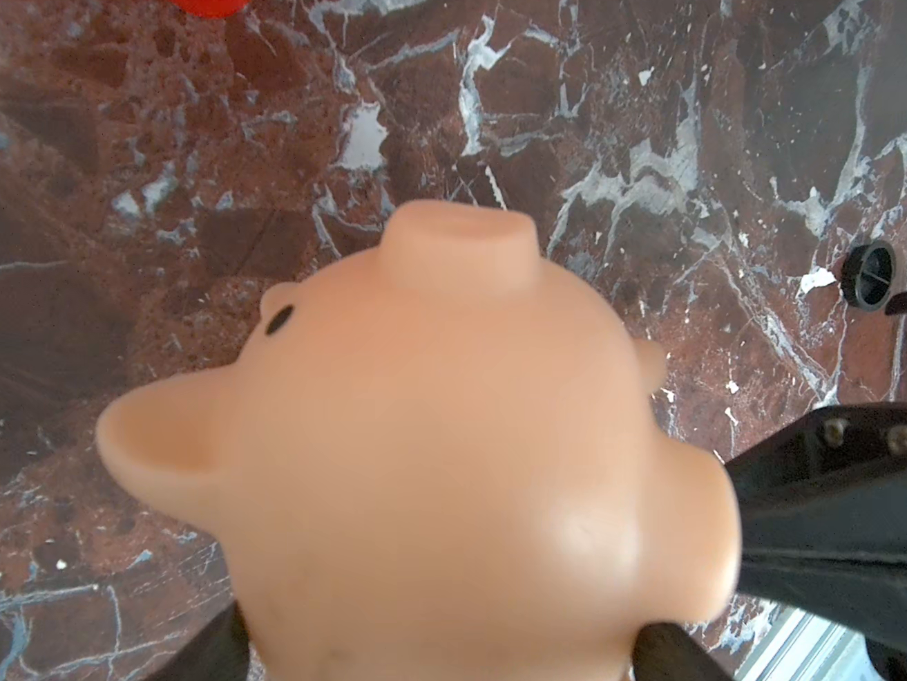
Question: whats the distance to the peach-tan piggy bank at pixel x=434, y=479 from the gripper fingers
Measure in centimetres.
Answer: 4.1 centimetres

